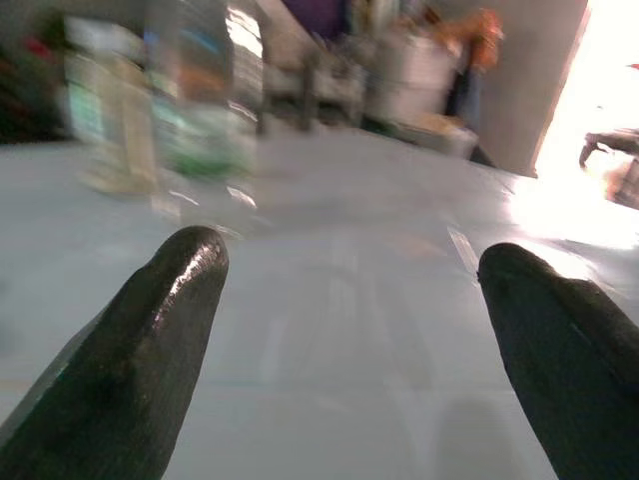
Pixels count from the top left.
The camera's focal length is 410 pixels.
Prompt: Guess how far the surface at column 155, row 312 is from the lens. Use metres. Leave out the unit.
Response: 0.066

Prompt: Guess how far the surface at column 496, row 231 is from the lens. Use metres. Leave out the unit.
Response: 0.412

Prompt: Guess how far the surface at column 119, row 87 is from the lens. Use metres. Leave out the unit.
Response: 0.331

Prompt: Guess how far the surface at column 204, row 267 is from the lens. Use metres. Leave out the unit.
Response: 0.088

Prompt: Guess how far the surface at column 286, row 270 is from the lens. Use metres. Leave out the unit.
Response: 0.284

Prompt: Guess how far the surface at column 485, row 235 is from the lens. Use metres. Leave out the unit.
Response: 0.399

